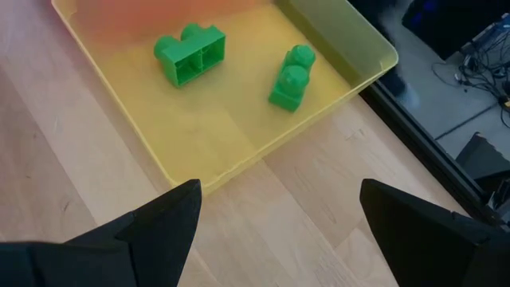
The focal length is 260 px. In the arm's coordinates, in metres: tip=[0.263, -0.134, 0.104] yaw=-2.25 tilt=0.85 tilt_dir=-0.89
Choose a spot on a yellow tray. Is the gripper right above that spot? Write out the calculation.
Yellow tray: pixel (209, 126)
Spot straight below the gripper: (235, 229)
Gap right in the image ≈ -0.029 m
Gap up in the image ≈ 0.093 m
Image right, in the arm's axes = (cos(yaw), sin(yaw)) = (cos(-2.25), sin(-2.25)) = (-0.628, -0.778)
Image up, in the arm's axes = (-sin(yaw), cos(yaw)) = (0.778, -0.628)
Move = gap right × image right + gap up × image up = -0.029 × (-0.628, -0.778) + 0.093 × (0.778, -0.628) = (0.091, -0.036) m
New position = tip + move = (0.263, -0.134) + (0.091, -0.036) = (0.354, -0.170) m
Length of the move = √(0.091² + (-0.036)²) = 0.098 m
Lined up (within 0.02 m)? 0.098 ≥ 0.02, so no
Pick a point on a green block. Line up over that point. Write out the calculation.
Green block: pixel (188, 56)
Spot straight below the gripper: (235, 229)
Gap right in the image ≈ -0.055 m
Gap up in the image ≈ 0.146 m
Image right, in the arm's axes = (cos(yaw), sin(yaw)) = (cos(-2.25), sin(-2.25)) = (-0.628, -0.778)
Image up, in the arm's axes = (-sin(yaw), cos(yaw)) = (0.778, -0.628)
Move = gap right × image right + gap up × image up = -0.055 × (-0.628, -0.778) + 0.146 × (0.778, -0.628) = (0.148, -0.049) m
New position = tip + move = (0.263, -0.134) + (0.148, -0.049) = (0.411, -0.183) m
Length of the move = √(0.148² + (-0.049)²) = 0.156 m
Already lined up (within 0.02 m)? 0.156 ≥ 0.02, so no
